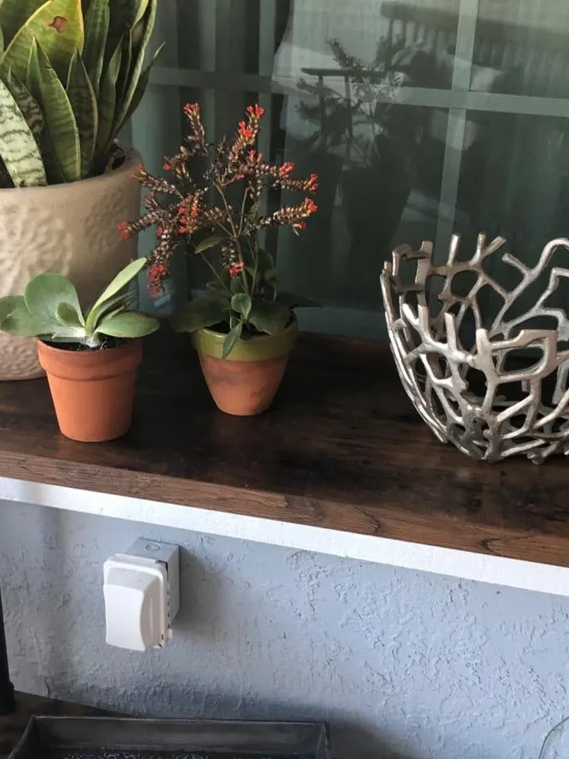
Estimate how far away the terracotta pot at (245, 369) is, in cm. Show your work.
Edge pixels: (192, 336), (297, 336)
True size ≈ 9.6 cm
Size in pixels = 297 - 192 = 105 px
Focal length ≈ 1010 px
Distance from the camera = focal length × true size / size in pixels = 1010 × 9.6 / 105 = 92.3 cm
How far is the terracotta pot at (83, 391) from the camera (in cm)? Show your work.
Edge pixels: (37, 357), (142, 357)
True size ≈ 9.0 cm
Size in pixels = 142 - 37 = 105 px
Distance from the camera = focal length × true size / size in pixels = 1010 × 9.0 / 105 = 86.6 cm
